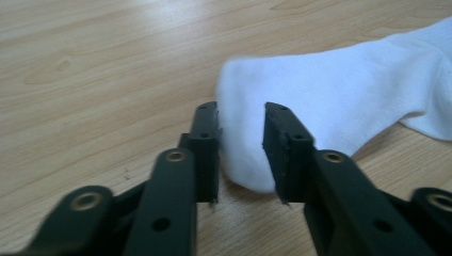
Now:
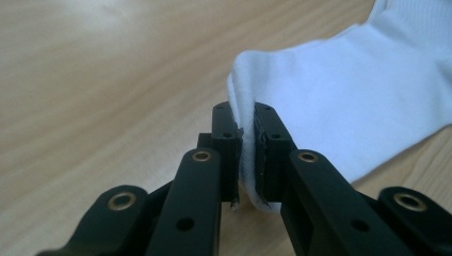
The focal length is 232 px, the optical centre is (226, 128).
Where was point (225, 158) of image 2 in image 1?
on the gripper
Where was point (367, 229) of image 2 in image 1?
on the gripper
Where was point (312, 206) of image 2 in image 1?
on the gripper
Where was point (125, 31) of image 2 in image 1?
hidden
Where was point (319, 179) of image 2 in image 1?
on the gripper
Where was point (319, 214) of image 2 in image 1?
on the gripper
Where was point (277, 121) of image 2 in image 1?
on the gripper
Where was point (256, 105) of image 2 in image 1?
moved
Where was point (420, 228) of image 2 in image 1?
on the gripper
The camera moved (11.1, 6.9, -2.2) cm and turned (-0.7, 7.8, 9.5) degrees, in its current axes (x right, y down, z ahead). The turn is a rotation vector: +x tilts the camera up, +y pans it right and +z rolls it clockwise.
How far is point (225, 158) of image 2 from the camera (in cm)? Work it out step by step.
In image 1: it moves with the camera, so can't triangulate
Depth ≈ 8.3 cm
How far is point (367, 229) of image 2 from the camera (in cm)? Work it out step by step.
In image 1: it moves with the camera, so can't triangulate
Depth ≈ 5.0 cm
